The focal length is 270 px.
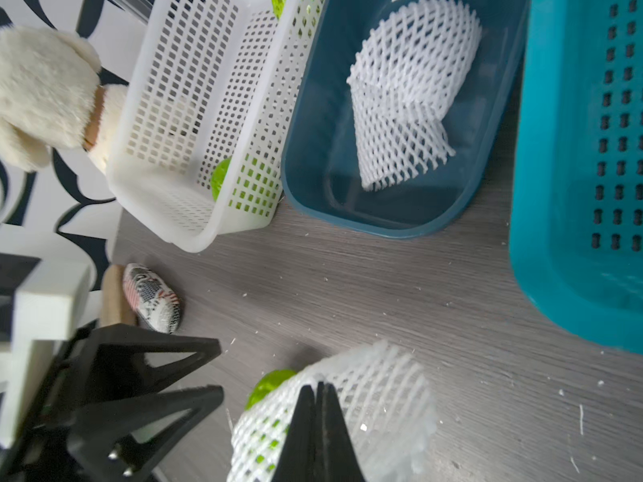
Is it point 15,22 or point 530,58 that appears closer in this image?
point 530,58

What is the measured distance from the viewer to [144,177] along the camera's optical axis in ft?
1.240

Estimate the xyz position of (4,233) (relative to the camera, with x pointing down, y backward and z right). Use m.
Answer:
(-0.012, -0.482, -0.572)

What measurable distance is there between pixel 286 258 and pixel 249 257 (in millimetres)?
65

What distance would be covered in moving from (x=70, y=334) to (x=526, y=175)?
0.225 meters

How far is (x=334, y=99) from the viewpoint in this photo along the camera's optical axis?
27.0 centimetres

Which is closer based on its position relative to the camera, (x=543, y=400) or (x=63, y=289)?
(x=63, y=289)

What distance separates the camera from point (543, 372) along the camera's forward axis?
18.4 cm

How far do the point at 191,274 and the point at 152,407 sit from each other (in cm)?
28.7

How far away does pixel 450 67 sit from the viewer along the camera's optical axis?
0.660 ft

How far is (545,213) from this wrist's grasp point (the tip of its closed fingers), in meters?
0.111

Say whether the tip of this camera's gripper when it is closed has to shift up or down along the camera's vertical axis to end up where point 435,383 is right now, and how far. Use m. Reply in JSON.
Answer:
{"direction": "down", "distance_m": 0.056}

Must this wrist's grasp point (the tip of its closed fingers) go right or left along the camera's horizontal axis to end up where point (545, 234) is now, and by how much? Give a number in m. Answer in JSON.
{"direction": "right", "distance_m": 0.091}

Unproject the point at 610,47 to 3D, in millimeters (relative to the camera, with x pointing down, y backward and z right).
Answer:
(-121, -184, 195)

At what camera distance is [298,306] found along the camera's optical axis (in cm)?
30.3

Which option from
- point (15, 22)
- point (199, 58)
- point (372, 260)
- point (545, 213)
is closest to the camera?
point (545, 213)

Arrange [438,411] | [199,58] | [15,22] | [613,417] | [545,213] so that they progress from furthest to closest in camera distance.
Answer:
[15,22] > [199,58] > [438,411] > [613,417] > [545,213]

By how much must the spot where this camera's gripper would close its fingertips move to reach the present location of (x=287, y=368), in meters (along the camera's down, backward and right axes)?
(0.080, -0.203, -0.038)

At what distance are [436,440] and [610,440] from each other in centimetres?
10.3

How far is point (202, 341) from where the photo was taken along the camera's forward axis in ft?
0.699

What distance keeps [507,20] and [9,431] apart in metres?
0.416

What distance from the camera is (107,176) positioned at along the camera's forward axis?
1.169 ft

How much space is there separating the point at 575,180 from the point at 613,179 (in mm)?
18

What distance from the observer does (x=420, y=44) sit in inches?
8.06

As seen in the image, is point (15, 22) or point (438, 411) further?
point (15, 22)

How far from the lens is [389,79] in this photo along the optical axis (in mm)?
215

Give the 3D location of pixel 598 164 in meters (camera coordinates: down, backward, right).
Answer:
(-0.048, -0.182, 0.186)
